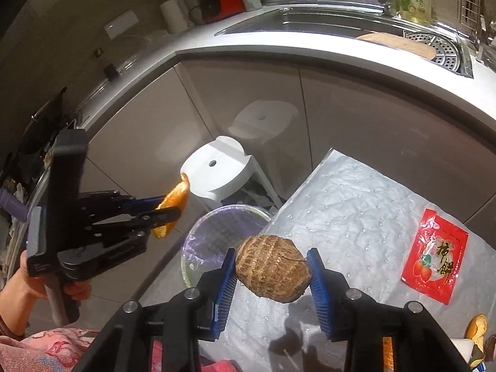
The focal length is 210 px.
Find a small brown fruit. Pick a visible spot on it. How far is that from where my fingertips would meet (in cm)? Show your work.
Where the fingertips would meet: pixel (274, 259), depth ≈ 12.9 cm
Small brown fruit: pixel (271, 266), depth ≈ 10.7 cm
Forward = object depth − fingertip depth = 10.7 − 12.9 = -2.2 cm
Right of the fingertips ≈ -0.1 cm
Down from the fingertips ≈ -0.3 cm
Straight-line distance = √(forward² + right² + down²) = √((-2.2)² + (-0.1)² + (-0.3)²) = 2.2 cm
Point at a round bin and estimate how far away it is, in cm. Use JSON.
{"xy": [220, 230], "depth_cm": 58.1}
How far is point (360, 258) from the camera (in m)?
0.26
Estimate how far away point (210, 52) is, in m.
0.47
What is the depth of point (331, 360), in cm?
20.1
